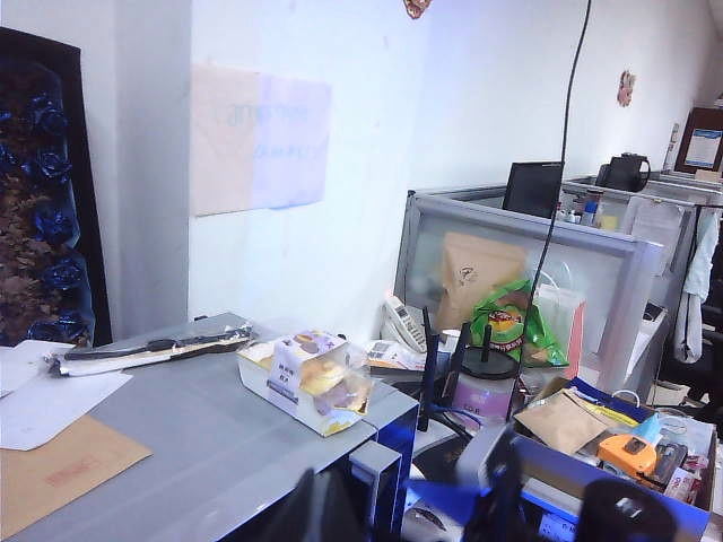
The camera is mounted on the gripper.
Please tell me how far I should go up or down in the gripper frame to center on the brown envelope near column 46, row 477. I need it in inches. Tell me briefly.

Move 9.2 inches down.

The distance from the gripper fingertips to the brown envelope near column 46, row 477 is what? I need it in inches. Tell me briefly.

Roughly 14.9 inches.

